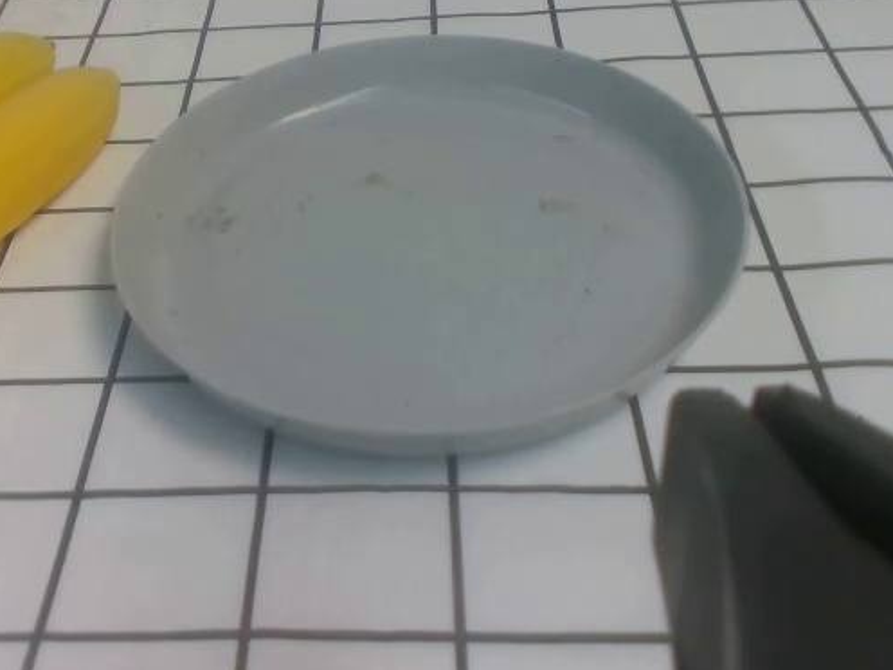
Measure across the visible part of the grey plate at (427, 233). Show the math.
Real size ~ 18.7 cm
Edge pixels: (112, 245), (742, 245)
Apparent size = 742 - 112 = 630 px
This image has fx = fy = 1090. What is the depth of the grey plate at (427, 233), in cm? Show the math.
Distance = focal length * real size / apparent size = 1090 * 18.7 / 630 = 32.4 cm
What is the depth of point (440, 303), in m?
0.33
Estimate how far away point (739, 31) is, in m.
0.43
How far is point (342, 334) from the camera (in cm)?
32.4
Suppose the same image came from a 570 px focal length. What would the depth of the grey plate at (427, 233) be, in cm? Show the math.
Distance = focal length * real size / apparent size = 570 * 18.7 / 630 = 16.9 cm
